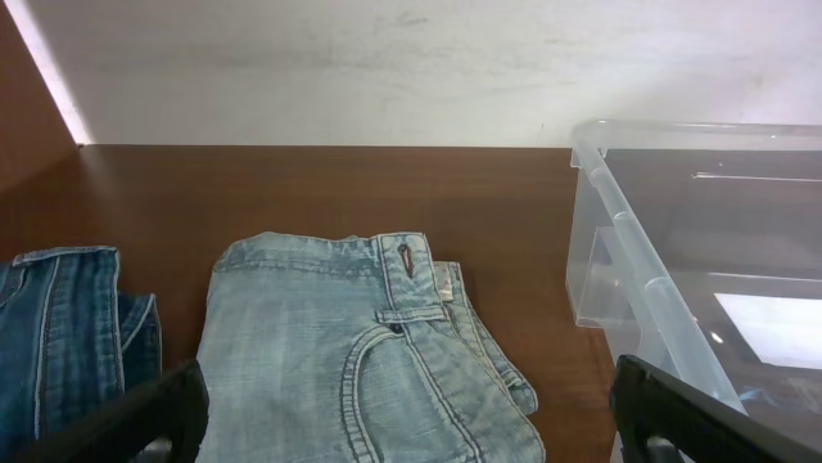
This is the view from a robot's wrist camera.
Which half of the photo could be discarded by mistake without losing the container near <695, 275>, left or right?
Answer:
left
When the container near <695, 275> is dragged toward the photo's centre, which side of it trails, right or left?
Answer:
right
